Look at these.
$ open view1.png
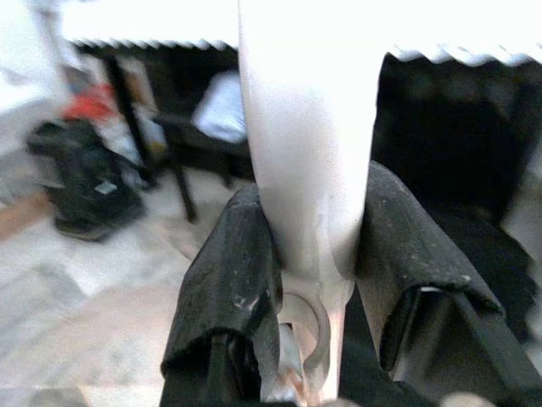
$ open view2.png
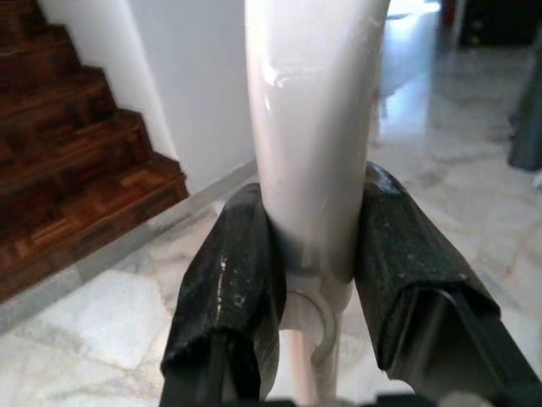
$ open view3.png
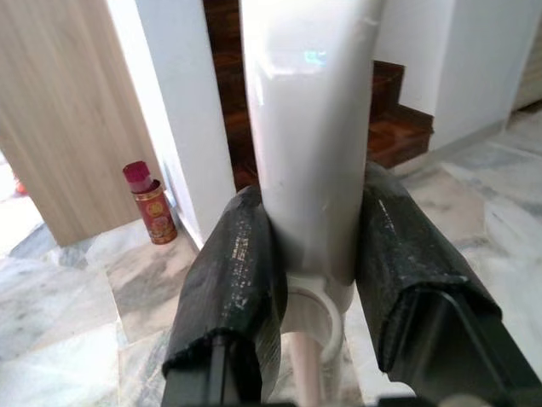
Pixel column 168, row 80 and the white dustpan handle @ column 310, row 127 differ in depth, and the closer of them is the white dustpan handle @ column 310, row 127.
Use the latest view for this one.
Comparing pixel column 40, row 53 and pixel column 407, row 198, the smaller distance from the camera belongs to pixel column 407, row 198.
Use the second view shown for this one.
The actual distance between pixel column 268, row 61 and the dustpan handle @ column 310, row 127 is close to 1.4 centimeters.
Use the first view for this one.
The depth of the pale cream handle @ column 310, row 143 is 6.0 centimeters.
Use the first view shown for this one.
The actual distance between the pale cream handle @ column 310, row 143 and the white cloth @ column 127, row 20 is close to 113.3 centimeters.
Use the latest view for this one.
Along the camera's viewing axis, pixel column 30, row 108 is 104.5 centimeters out.
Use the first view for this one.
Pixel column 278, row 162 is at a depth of 6.4 centimeters.
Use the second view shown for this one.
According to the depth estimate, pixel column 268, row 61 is 6.0 centimeters from the camera.
